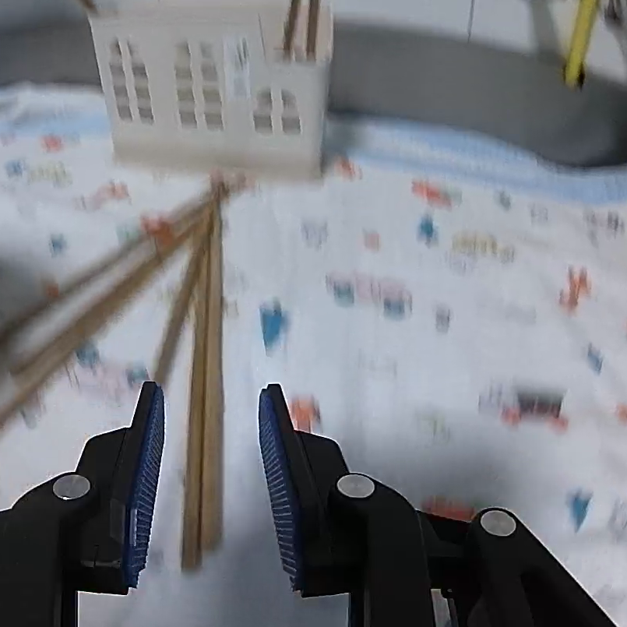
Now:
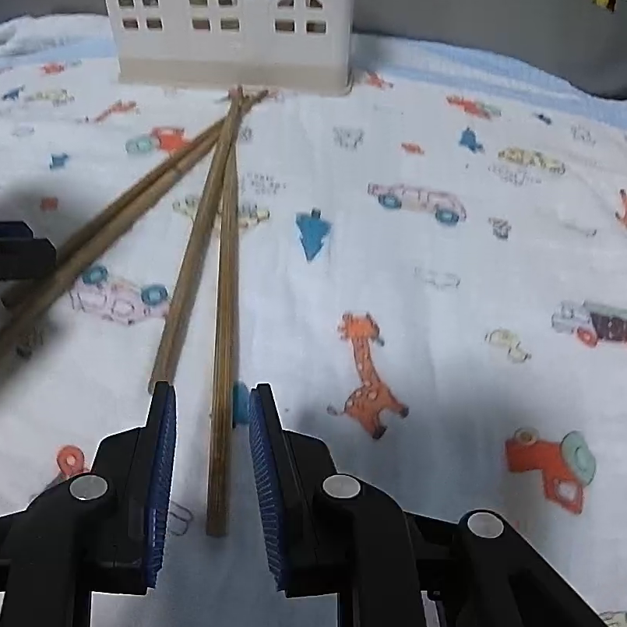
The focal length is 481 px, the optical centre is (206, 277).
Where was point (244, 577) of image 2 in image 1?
[200, 602]
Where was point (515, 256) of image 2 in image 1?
[453, 340]
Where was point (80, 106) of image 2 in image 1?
[77, 187]
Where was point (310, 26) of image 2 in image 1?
[286, 122]
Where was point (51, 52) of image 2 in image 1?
[51, 124]
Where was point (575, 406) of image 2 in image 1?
[490, 479]
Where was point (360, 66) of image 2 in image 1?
[334, 150]
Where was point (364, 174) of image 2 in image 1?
[325, 267]
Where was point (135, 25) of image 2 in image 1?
[128, 113]
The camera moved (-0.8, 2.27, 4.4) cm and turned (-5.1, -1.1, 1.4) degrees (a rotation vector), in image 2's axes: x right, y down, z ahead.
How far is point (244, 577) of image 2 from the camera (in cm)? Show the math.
In image 1: (200, 602)
Lens distortion: too large to triangulate
Depth ~ 12.7 cm
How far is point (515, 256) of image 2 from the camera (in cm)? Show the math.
In image 1: (453, 340)
Lens distortion: too large to triangulate
Depth ~ 20.7 cm
